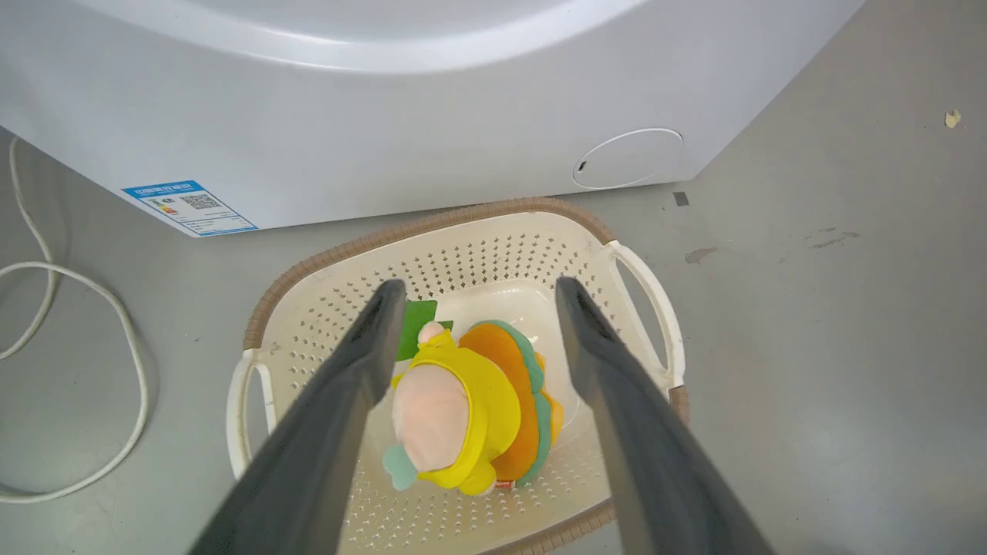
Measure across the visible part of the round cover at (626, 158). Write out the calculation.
Real size ≈ 11.5 cm
Opposite edges: (575, 167), (682, 150)
Apparent size = √((682 - 575)² + (167 - 150)²) = 108 px
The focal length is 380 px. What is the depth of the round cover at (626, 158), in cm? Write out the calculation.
Distance from the camera = focal length · real size / apparent size = 380 · 11.5 / 108 = 40.5 cm
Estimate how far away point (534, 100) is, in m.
0.30
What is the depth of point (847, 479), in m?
0.38
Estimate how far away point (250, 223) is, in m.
0.42
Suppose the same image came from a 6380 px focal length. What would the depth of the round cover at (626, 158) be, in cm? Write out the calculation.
Distance from the camera = focal length · real size / apparent size = 6380 · 11.5 / 108 = 679.4 cm
